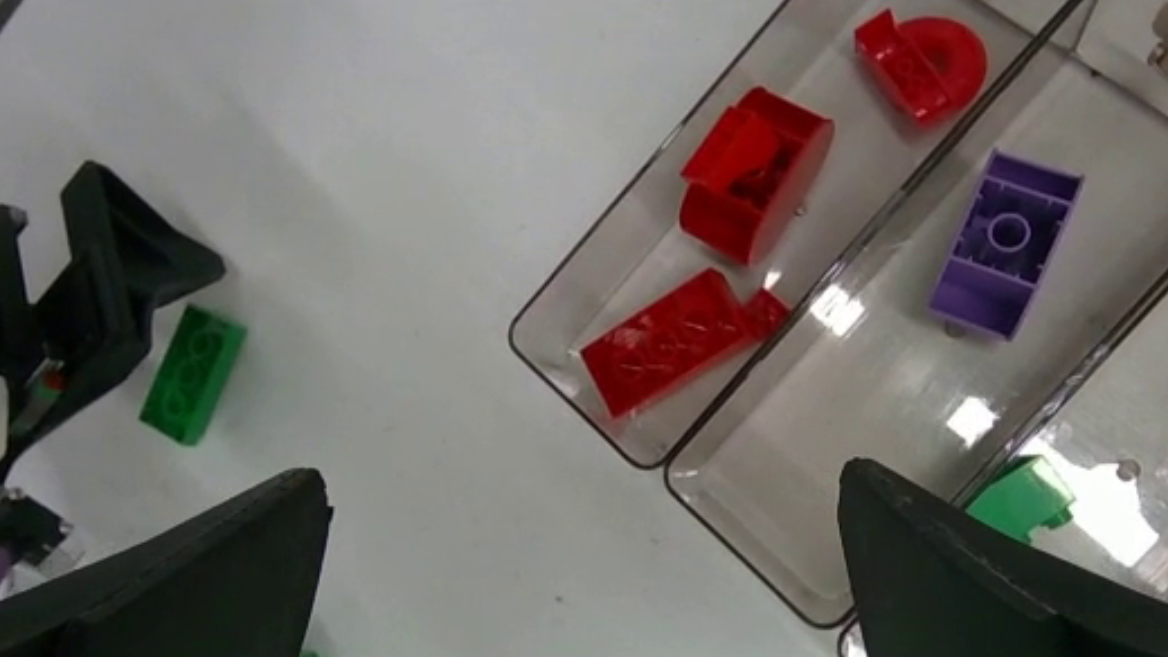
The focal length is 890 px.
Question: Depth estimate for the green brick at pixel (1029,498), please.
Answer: It's 29.7 cm away.

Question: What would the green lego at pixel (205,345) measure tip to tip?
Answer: I'd guess 6.2 cm.

